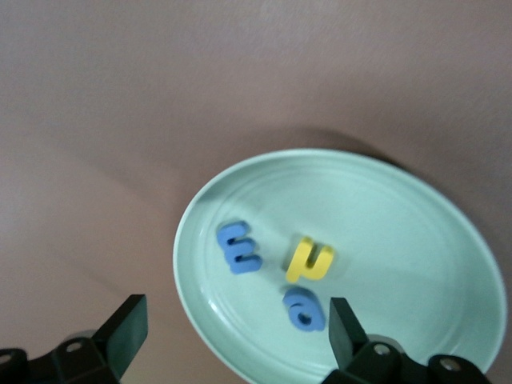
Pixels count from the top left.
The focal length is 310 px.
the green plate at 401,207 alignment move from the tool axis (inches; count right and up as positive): 3.6, 2.1
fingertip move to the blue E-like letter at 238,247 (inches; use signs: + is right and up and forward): -0.1, 0.8, 2.1
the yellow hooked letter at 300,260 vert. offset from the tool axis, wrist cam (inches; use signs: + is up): 0.7
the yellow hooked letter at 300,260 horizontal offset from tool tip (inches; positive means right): 1.5
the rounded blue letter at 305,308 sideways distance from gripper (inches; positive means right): 1.7
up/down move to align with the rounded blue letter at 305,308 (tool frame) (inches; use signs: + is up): -0.8
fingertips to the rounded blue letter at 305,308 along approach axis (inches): 2.0
